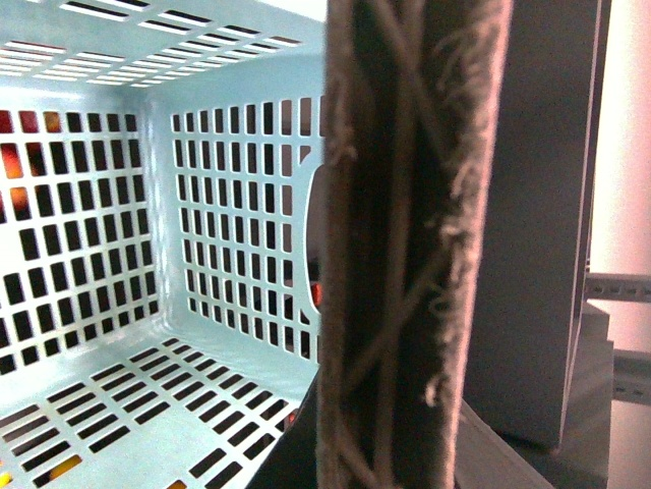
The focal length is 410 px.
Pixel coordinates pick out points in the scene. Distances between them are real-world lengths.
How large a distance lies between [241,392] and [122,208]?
17.4cm

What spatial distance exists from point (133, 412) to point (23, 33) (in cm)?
23.3

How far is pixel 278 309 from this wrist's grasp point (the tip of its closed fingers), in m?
0.217

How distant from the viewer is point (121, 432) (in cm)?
26.9

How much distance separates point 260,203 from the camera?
295 millimetres

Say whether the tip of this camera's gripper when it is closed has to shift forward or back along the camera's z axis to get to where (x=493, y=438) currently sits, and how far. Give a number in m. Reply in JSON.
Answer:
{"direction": "back", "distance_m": 0.039}

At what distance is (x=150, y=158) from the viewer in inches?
13.01

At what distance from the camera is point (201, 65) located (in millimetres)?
255

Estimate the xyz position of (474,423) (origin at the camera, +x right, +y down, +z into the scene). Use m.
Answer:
(0.024, 0.028, 0.066)

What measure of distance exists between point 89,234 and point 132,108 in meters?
0.102

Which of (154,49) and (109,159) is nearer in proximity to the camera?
(154,49)

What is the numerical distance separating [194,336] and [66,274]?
4.40 inches

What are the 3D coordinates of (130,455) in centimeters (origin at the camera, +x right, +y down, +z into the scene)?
(-12.1, 12.8, 25.0)

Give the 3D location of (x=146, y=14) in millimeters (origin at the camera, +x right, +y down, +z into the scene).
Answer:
(-70, -92, 158)

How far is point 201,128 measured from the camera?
1.008 ft

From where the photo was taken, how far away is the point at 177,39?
0.627ft

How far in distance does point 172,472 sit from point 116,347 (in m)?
0.133

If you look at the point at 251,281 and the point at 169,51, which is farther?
the point at 251,281

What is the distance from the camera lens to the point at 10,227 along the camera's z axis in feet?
0.846

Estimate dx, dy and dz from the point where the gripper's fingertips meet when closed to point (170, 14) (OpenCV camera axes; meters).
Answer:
(-0.073, -0.114, 0.061)

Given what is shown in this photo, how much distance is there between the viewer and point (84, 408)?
0.282 meters

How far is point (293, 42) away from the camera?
20.4 cm

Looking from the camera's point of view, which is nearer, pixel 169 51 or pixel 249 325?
pixel 169 51

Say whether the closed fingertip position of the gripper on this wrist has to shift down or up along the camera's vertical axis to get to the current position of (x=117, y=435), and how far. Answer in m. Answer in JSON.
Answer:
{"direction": "down", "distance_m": 0.104}
